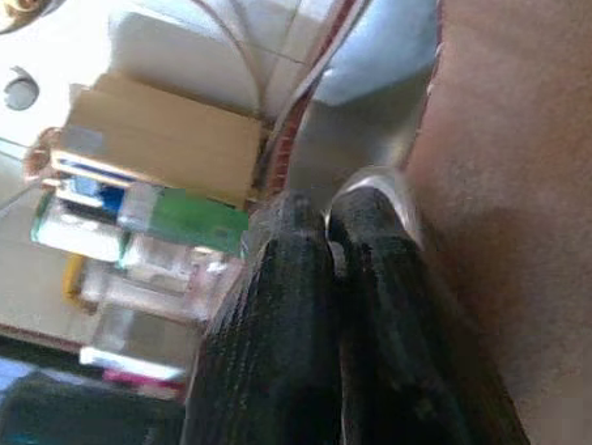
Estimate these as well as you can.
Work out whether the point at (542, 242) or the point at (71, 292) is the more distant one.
The point at (71, 292)

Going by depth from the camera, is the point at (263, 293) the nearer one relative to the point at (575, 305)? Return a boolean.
True

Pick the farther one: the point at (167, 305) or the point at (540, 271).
The point at (167, 305)

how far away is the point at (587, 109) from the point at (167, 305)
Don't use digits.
Ninety-seven centimetres

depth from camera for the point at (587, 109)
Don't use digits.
Twelve centimetres

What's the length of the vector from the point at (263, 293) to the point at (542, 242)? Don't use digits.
Eight centimetres

